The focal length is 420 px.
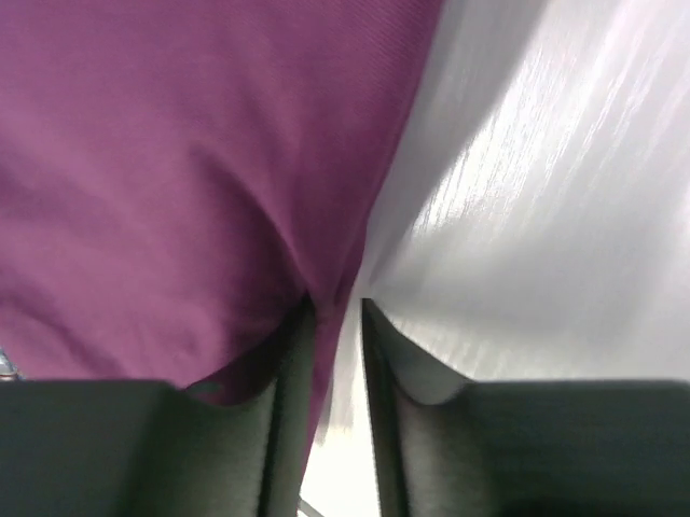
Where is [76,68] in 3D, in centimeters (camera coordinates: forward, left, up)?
(12.6, 8.0, 5.7)

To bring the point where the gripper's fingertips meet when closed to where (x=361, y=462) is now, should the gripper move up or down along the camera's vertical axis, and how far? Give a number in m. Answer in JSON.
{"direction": "down", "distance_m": 0.070}

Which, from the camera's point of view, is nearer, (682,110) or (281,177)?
(682,110)

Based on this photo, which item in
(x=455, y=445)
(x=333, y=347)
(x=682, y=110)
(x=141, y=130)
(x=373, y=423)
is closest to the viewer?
(x=455, y=445)

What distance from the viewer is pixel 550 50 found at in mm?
95

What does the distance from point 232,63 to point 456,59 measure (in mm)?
58

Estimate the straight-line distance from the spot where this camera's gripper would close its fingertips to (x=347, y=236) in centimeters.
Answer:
3.4

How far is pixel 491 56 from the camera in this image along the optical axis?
4.01 inches

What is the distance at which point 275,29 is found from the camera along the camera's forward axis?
0.10m

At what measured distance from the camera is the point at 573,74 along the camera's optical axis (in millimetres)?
94

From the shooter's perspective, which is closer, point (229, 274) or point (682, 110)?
point (682, 110)

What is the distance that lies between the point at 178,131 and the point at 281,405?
91 mm

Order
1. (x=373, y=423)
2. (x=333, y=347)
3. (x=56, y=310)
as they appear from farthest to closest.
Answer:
(x=56, y=310)
(x=333, y=347)
(x=373, y=423)

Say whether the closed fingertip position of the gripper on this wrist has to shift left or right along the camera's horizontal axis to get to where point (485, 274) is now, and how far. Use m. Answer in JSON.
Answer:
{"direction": "right", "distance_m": 0.043}

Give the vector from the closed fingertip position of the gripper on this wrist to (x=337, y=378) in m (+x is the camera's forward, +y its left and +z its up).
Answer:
(0.023, 0.000, -0.030)

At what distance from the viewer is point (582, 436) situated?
1.24 inches

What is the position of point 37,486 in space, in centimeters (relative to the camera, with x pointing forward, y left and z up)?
(3.0, 2.2, -1.6)

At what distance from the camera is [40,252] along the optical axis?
0.18 metres

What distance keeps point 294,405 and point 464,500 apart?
0.178 feet

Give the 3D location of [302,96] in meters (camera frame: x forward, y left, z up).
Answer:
(0.108, 0.010, 0.042)

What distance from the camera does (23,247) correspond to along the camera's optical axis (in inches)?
7.02

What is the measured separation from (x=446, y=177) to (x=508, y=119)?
22 millimetres

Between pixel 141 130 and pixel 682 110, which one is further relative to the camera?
pixel 141 130

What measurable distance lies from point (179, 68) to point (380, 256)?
0.269ft

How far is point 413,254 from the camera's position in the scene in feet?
0.43

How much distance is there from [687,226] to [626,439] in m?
0.08

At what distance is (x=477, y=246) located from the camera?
4.72 inches
